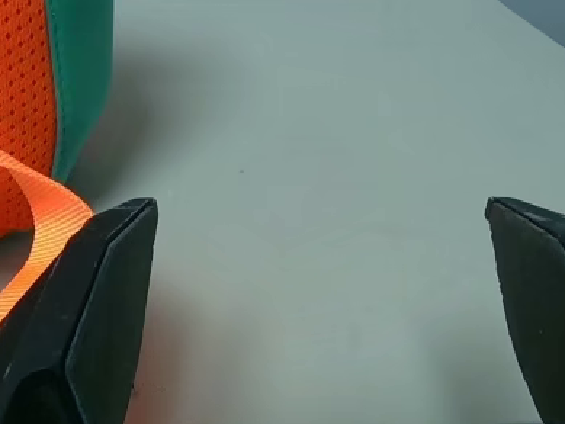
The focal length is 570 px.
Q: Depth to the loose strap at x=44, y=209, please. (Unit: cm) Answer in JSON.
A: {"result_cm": 13.9}
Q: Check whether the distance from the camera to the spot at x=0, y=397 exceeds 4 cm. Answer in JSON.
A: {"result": true}
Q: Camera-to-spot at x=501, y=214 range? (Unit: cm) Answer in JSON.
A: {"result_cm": 12.1}
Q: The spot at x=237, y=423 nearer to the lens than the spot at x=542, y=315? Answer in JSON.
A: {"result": false}
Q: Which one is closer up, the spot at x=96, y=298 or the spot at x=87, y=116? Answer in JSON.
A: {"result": "spot at x=96, y=298"}
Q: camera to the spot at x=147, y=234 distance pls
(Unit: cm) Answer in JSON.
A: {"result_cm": 11.9}
